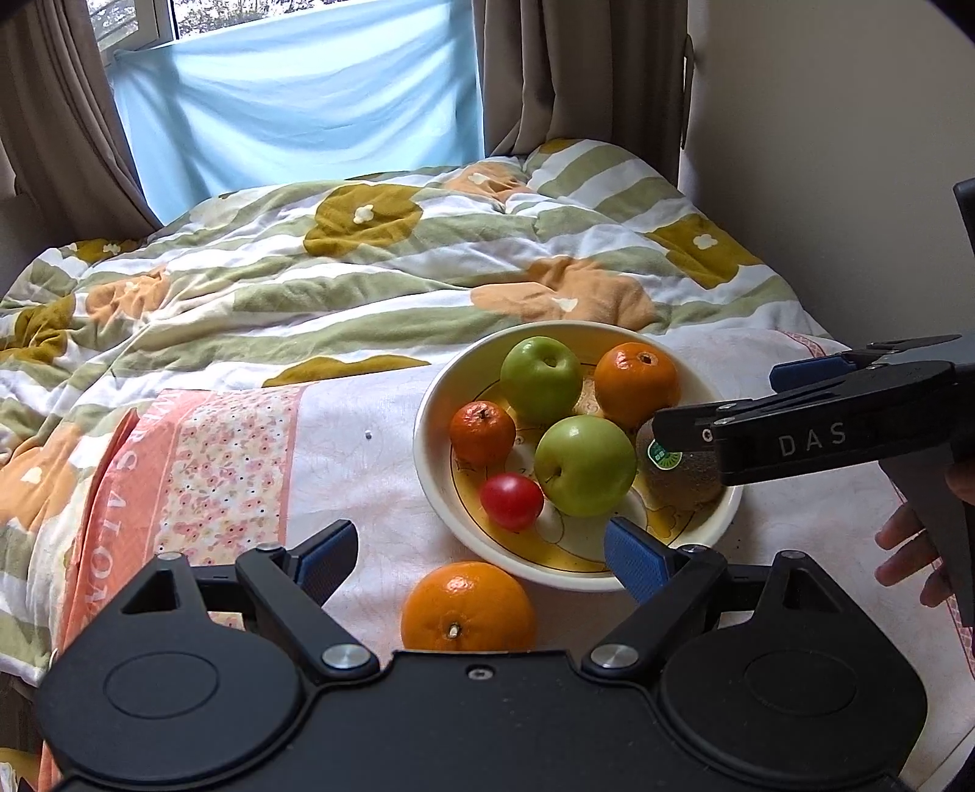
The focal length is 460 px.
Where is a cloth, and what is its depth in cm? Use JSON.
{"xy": [340, 89], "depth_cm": 104.6}
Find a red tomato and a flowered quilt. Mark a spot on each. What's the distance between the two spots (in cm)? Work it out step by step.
Red tomato: at (512, 499), depth ~ 23.5 cm
Flowered quilt: at (269, 287), depth ~ 71.2 cm
Gap across the image ~ 47.7 cm
Depth gap = 71.2 - 23.5 = 47.7 cm
Distance = sqrt(gap across the image**2 + depth gap**2) = sqrt(47.7**2 + 47.7**2) = 67.5 cm
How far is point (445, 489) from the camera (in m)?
0.249
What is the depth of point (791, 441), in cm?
10.2
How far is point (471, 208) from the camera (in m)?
0.791
